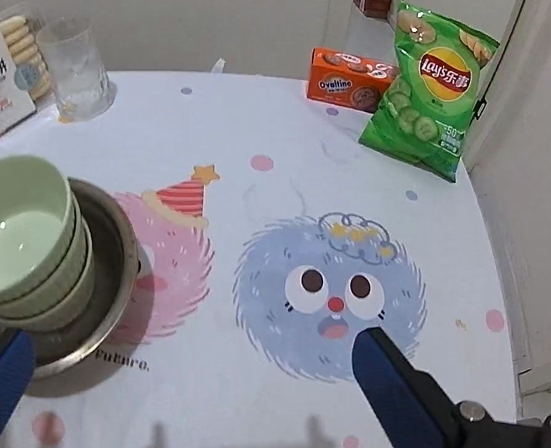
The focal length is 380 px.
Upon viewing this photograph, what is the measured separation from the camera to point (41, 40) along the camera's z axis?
34.2 cm

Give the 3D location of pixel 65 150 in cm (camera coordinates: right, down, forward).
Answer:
(-24.2, -8.8, 38.7)

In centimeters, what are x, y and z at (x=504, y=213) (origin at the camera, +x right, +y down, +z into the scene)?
(88.7, -3.7, 125.6)

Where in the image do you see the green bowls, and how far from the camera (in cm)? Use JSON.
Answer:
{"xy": [3, 237], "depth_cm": 24.4}

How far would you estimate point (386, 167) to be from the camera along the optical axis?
428 millimetres

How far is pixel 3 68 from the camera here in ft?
1.156

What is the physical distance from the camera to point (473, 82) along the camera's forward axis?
0.374 metres

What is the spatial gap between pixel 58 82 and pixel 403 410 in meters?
0.459

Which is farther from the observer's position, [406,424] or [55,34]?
[55,34]

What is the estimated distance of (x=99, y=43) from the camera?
990 millimetres

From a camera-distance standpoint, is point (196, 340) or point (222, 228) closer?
point (196, 340)

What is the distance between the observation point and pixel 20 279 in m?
0.179

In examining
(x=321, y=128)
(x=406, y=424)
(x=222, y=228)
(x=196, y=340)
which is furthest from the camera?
(x=321, y=128)

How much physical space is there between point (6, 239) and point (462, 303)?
419mm

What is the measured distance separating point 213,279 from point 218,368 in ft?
0.258

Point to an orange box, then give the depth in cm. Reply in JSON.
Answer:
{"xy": [348, 82], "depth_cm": 45.1}

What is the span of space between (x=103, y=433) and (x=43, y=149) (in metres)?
0.332

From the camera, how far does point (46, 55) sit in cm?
34.1

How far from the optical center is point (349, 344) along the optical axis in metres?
0.307
